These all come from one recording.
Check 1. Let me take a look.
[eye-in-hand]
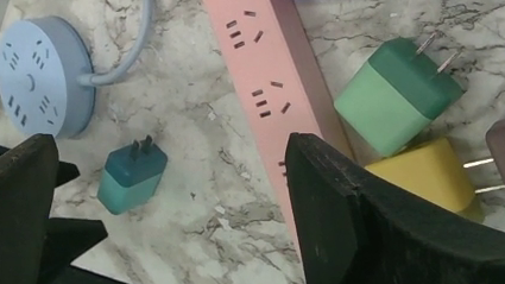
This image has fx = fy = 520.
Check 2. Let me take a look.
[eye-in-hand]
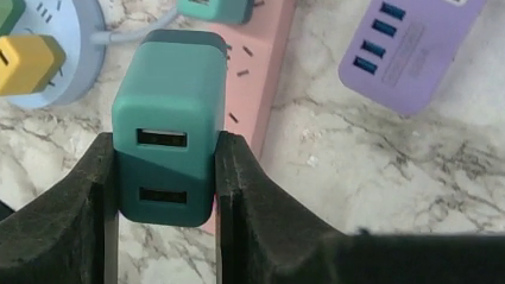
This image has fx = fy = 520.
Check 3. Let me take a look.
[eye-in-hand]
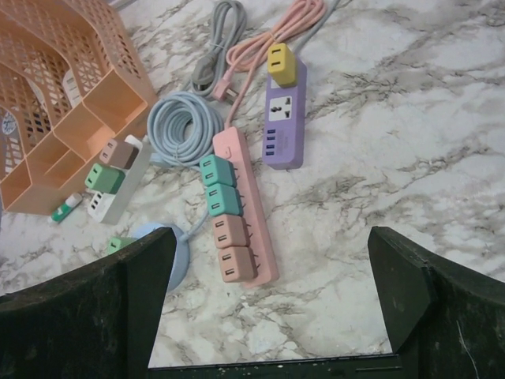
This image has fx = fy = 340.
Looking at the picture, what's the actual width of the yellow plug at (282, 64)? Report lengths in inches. Roughly 1.5 inches
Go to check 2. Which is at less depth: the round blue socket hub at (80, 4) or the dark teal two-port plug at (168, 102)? The dark teal two-port plug
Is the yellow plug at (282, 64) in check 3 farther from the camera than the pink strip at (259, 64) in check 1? Yes
